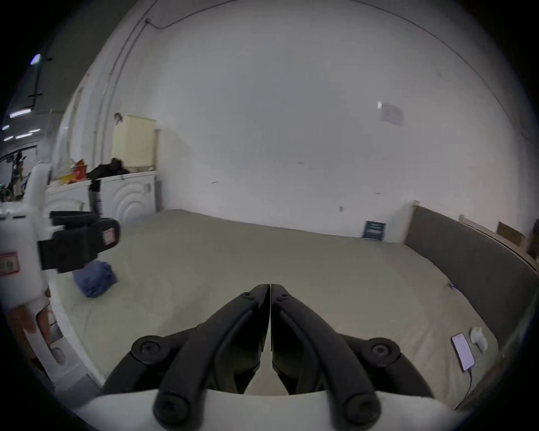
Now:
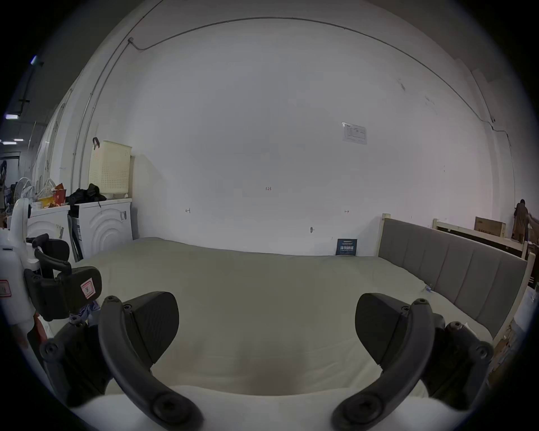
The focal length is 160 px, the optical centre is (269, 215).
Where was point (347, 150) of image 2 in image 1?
[381, 130]
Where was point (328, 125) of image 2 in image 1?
[362, 102]
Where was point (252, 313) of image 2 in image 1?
hidden
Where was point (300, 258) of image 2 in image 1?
[327, 237]
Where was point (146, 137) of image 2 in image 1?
[172, 111]
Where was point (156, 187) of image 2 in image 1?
[182, 160]
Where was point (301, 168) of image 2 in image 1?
[334, 144]
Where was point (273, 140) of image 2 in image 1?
[304, 113]
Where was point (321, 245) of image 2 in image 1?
[349, 225]
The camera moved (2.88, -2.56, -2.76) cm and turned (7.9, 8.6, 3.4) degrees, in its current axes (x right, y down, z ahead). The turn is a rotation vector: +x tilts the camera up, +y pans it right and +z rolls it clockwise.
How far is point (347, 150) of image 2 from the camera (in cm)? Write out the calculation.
In image 1: (381, 130)
Lens distortion: too large to triangulate
Estimated depth: about 106.9 cm
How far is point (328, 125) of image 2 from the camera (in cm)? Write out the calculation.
In image 1: (362, 102)
Lens distortion: too large to triangulate
Estimated depth: about 105.2 cm
